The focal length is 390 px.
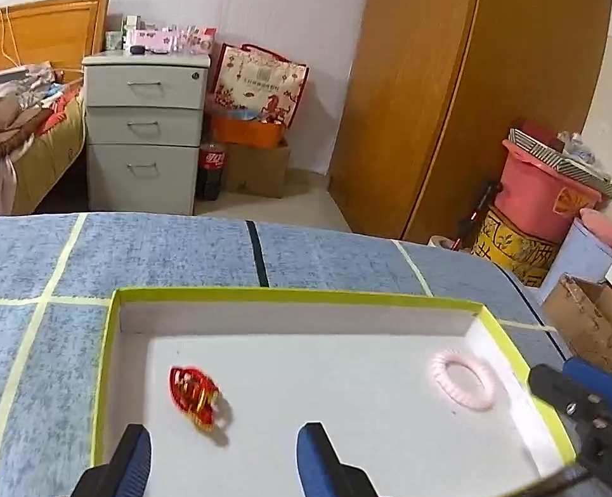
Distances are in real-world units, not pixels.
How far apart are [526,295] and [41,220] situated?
516 mm

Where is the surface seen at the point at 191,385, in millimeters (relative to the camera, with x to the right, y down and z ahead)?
(-55, 66, 174)

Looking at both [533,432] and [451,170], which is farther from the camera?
[451,170]

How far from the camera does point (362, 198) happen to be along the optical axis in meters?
1.47

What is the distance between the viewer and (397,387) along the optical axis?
0.770 feet

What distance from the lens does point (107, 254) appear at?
0.27 metres

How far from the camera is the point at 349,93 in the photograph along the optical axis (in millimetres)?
1645

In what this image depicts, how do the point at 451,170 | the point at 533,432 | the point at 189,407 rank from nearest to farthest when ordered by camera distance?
the point at 189,407 < the point at 533,432 < the point at 451,170

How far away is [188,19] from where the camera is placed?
1382mm

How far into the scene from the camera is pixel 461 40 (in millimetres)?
867

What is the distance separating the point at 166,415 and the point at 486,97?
109.1 centimetres

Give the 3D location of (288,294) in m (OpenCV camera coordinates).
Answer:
(-0.010, 0.028, 0.238)

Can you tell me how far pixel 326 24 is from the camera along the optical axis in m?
1.51

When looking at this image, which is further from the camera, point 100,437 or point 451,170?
point 451,170

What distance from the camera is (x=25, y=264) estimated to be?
24.2cm

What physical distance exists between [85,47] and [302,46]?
88.1 cm

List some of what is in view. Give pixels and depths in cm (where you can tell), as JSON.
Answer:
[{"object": "white tray", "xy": [295, 295], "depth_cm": 23.9}, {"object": "red bracelet", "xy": [195, 395]}]

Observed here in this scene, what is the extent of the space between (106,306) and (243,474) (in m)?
0.14
